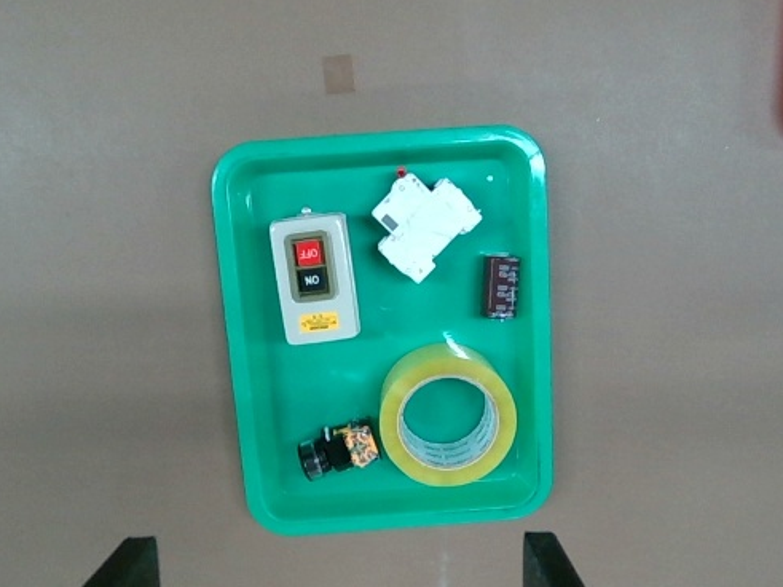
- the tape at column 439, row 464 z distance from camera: 51.4 cm
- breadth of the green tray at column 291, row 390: 26.2 cm
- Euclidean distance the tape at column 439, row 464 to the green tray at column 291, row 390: 14.3 cm
